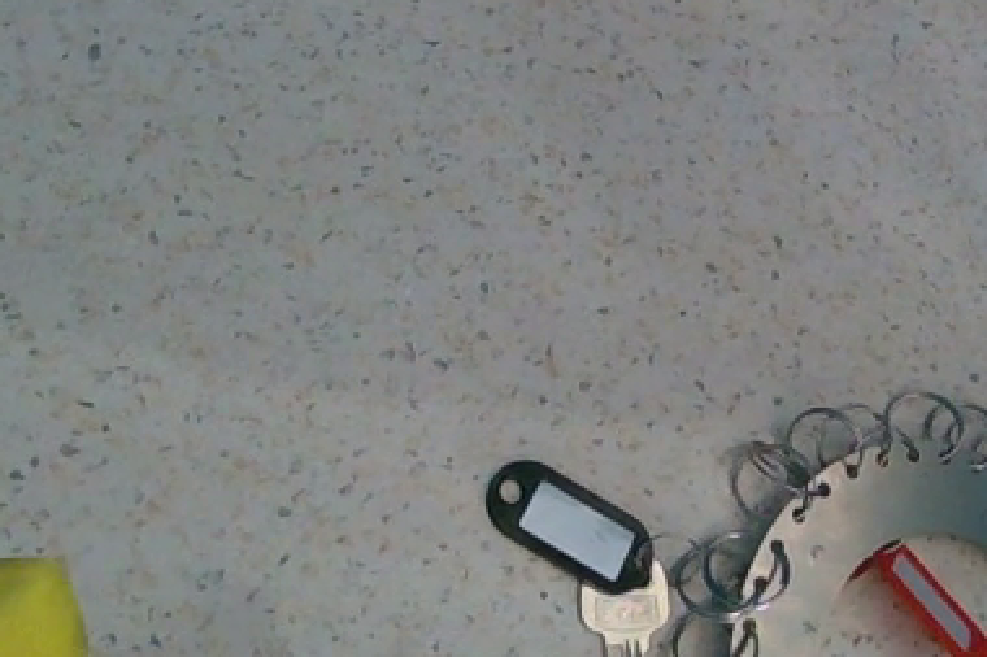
Reading the scene left to right like a line of text, which comes first, the red tag at <928, 603> or the black tag at <570, 523>?
a) the red tag
b) the black tag
Answer: b
Would the claim 'the red tag at <928, 603> sits to the left of the black tag at <570, 523> from the camera's view' be a mistake?
a) no
b) yes
Answer: b
